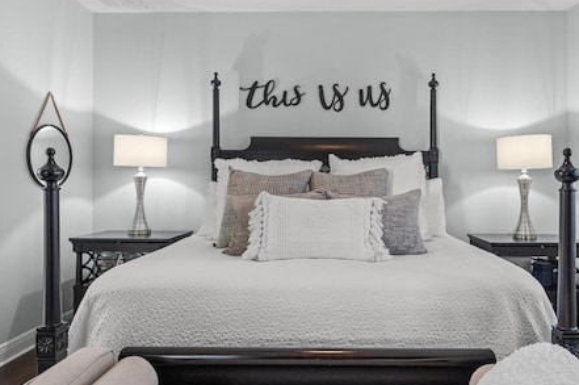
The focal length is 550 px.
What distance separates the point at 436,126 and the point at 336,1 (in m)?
1.24

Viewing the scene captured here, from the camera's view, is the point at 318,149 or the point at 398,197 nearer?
the point at 398,197

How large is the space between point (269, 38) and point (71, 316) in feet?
8.68

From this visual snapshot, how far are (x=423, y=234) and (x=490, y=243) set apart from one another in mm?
689

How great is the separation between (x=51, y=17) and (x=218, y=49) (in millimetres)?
1193

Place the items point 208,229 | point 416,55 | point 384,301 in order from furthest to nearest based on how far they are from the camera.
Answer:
point 416,55 → point 208,229 → point 384,301

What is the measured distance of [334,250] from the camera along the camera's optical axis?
8.58ft

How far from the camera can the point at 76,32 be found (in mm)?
4339

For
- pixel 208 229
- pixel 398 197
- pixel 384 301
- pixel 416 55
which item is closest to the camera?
pixel 384 301

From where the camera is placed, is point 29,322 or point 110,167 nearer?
point 29,322

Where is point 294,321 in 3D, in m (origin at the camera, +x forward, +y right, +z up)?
(2.10, 0.02, -0.49)

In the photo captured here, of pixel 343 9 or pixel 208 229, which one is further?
pixel 343 9

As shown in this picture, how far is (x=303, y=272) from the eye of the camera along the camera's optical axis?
2.31 m

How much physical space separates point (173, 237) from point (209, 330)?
77.7 inches

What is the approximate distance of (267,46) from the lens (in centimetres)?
441

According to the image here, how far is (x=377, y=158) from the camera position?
12.8 feet

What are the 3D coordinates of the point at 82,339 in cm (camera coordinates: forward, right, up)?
(227, -83, -59)

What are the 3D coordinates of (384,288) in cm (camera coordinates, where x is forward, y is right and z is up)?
(213, 37, -38)

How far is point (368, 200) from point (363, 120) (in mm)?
1657

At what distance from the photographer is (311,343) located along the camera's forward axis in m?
2.08

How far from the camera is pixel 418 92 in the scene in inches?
170

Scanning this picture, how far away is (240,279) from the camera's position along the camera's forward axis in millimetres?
2238

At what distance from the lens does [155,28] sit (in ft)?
14.8
